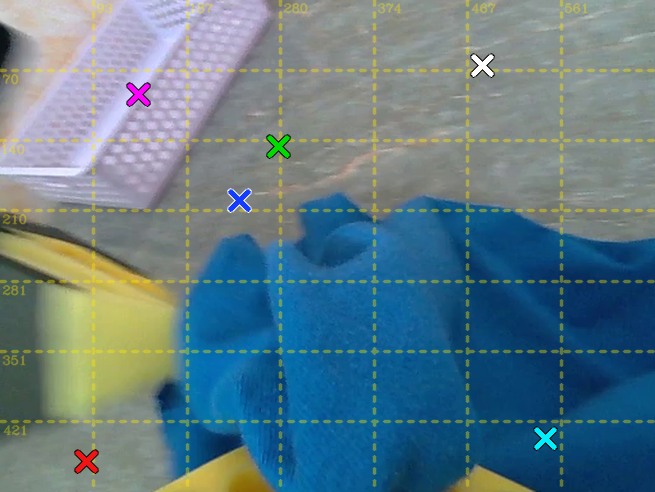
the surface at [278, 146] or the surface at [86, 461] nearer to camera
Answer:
the surface at [86, 461]
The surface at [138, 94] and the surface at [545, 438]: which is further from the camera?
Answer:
the surface at [138, 94]
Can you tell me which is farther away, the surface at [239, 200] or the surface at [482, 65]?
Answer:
the surface at [239, 200]
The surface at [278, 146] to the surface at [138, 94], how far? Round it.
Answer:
roughly 16 cm
